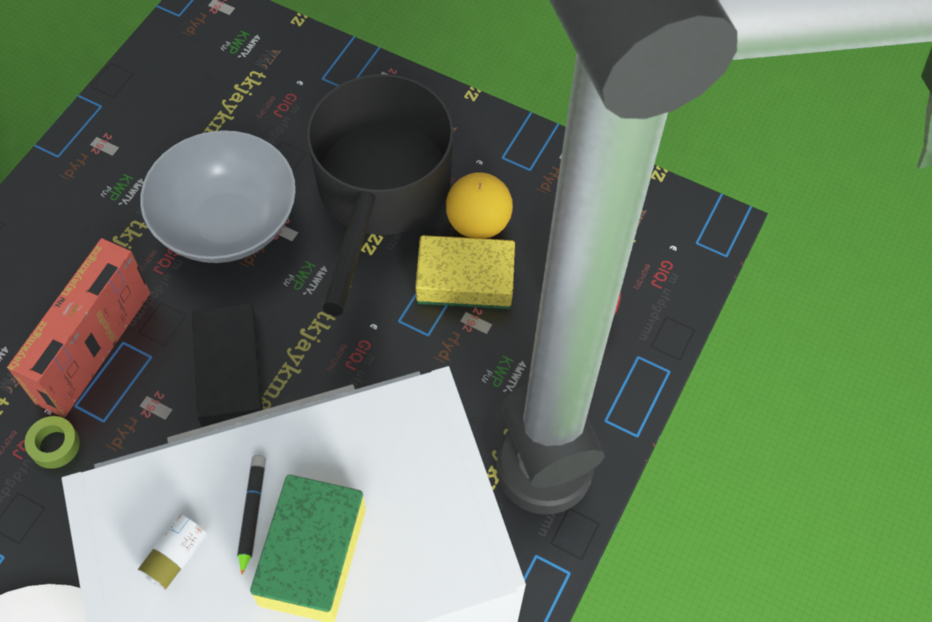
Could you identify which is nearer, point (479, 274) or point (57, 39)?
point (479, 274)

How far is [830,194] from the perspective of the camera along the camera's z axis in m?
2.588

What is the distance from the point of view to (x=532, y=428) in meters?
1.116

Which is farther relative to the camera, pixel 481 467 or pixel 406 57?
pixel 406 57

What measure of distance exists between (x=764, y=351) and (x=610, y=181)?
5.754 feet

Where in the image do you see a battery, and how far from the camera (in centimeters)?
(172,552), 86.3 centimeters

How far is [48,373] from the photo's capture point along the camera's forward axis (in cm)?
121.5

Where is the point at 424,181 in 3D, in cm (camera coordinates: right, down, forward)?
(-4.7, -14.8, 133.5)

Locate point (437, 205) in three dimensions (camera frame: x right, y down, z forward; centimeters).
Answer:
(-3.4, -12.7, 141.1)

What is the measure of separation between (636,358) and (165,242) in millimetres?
556

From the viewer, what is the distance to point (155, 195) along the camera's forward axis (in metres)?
1.382

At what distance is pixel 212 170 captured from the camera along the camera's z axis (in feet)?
4.674

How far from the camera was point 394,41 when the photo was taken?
277.8 cm

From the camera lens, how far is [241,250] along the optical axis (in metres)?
1.380

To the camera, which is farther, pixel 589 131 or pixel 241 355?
pixel 241 355

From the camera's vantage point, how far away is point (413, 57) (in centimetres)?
275.7

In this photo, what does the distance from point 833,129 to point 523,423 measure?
70.66 inches

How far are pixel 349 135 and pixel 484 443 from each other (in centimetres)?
44.4

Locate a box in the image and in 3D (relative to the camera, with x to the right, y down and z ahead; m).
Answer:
(80, 328), at (-0.410, 0.019, 1.241)
